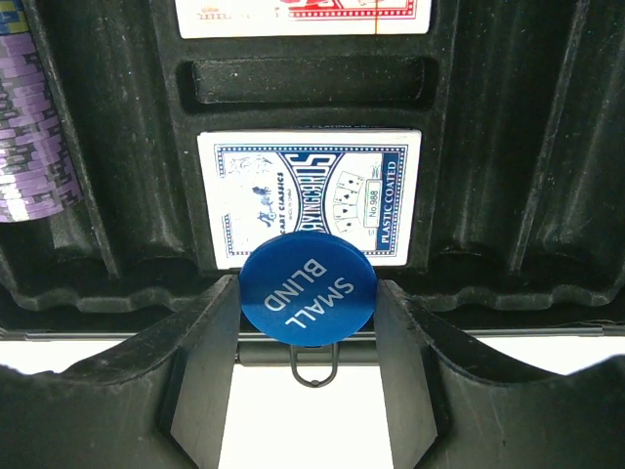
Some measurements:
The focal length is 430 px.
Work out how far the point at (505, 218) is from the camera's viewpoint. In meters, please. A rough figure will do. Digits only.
0.19
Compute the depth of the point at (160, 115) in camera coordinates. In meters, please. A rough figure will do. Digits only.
0.18
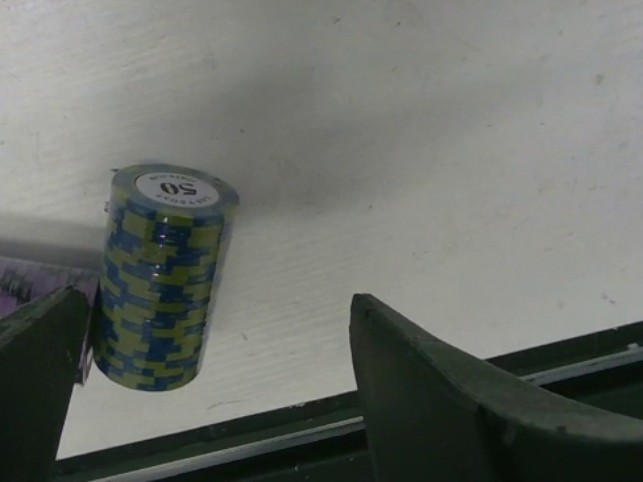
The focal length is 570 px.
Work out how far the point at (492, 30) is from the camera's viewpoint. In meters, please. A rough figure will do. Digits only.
0.19
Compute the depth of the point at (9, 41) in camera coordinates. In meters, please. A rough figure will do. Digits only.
0.16
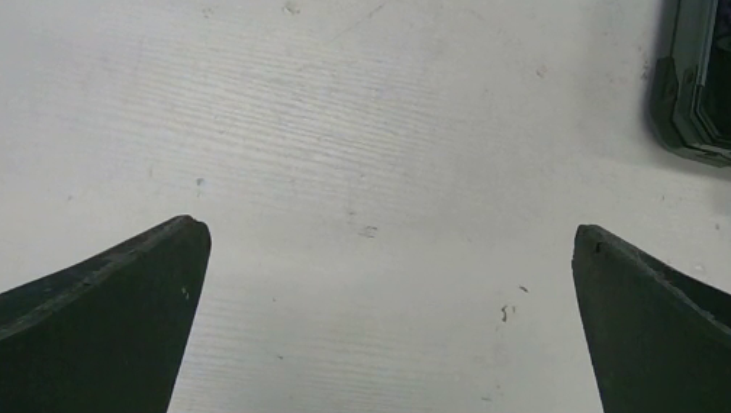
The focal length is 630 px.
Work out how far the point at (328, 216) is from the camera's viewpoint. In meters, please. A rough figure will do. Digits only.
0.32
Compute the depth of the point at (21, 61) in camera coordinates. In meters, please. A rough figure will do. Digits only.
0.31
